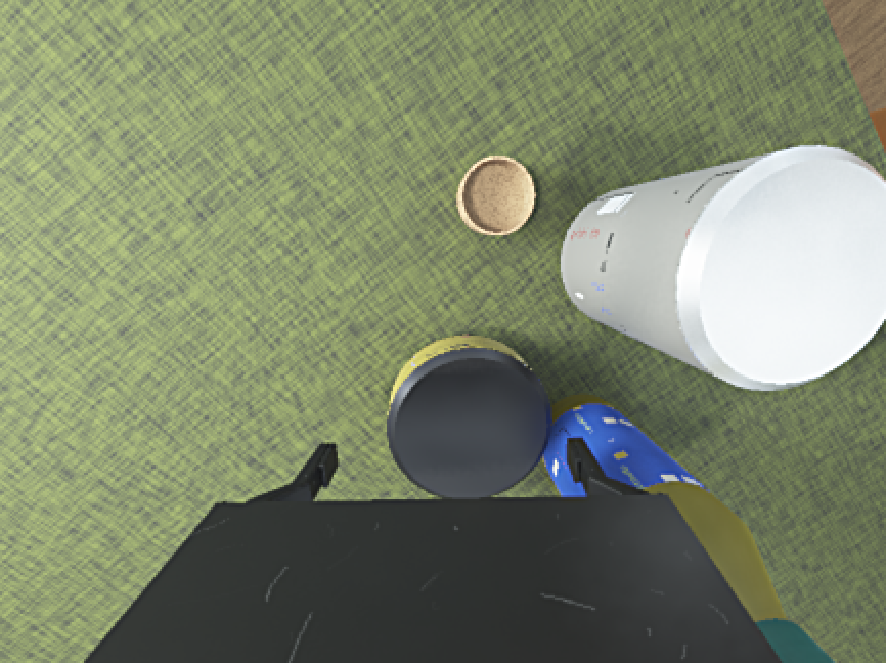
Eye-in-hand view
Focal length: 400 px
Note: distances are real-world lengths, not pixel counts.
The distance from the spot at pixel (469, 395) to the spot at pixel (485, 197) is 10.1 cm.
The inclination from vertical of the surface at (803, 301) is 90°.
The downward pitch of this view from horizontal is 76°.
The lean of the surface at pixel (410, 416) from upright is 89°.
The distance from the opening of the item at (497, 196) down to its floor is 1.4 cm.
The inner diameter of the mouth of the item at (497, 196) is 3.4 cm.
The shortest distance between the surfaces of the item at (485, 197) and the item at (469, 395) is 5.4 cm.
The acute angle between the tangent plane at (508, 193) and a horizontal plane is 0°.
